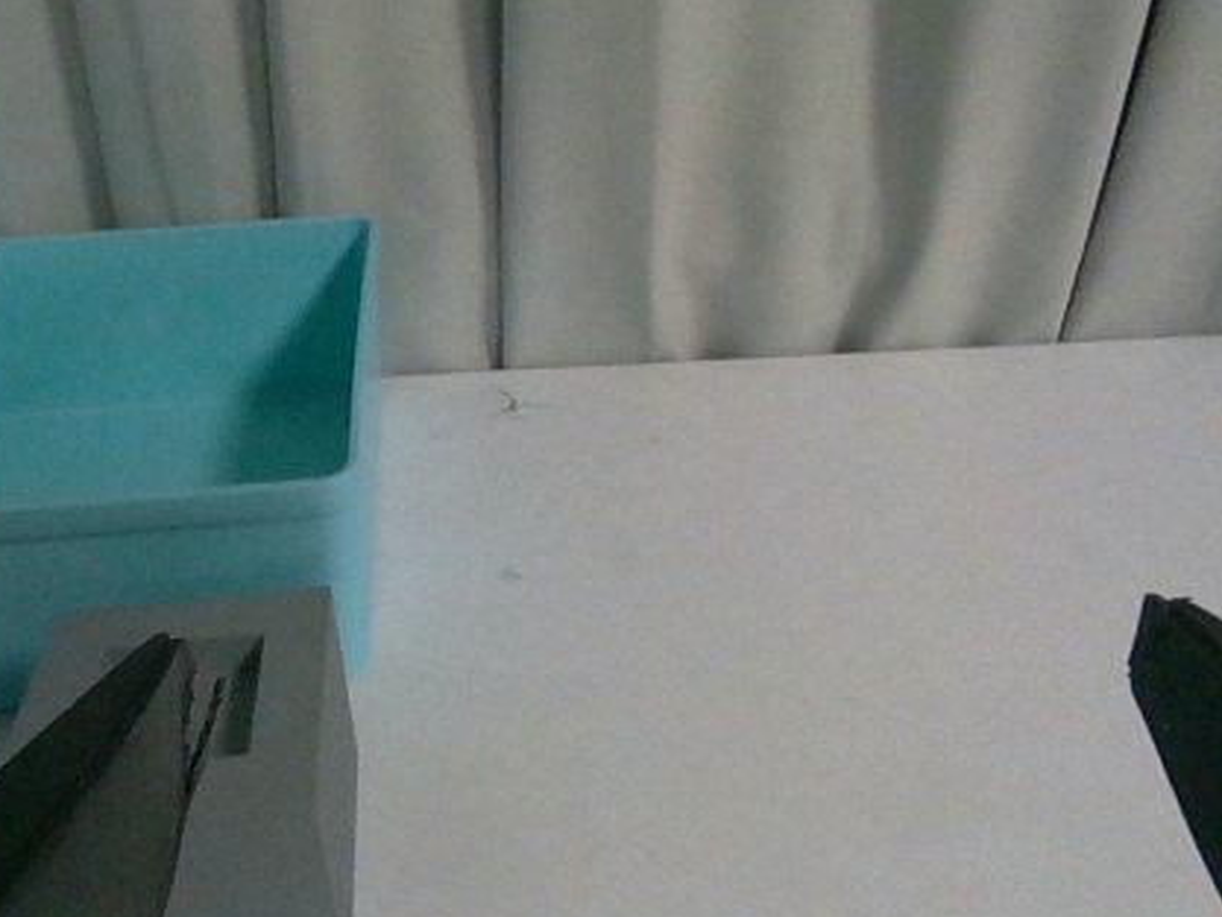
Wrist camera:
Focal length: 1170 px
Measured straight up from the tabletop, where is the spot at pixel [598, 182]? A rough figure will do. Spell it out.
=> Twelve centimetres
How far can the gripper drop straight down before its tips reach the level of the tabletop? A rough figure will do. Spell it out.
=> Twenty-seven centimetres
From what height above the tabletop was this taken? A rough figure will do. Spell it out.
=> Thirty-four centimetres
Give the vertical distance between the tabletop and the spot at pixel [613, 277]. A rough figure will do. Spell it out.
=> Six centimetres
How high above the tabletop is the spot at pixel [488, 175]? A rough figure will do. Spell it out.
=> Twelve centimetres
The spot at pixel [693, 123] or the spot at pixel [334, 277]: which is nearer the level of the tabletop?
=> The spot at pixel [334, 277]
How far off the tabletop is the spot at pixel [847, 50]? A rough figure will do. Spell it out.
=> Seventeen centimetres
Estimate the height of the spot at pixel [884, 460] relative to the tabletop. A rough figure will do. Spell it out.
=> Zero centimetres
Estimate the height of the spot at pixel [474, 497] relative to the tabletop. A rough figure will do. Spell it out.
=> Zero centimetres
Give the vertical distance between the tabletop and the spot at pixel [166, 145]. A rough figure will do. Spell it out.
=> Fifteen centimetres
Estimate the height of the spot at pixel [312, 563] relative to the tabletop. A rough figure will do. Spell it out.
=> Seven centimetres
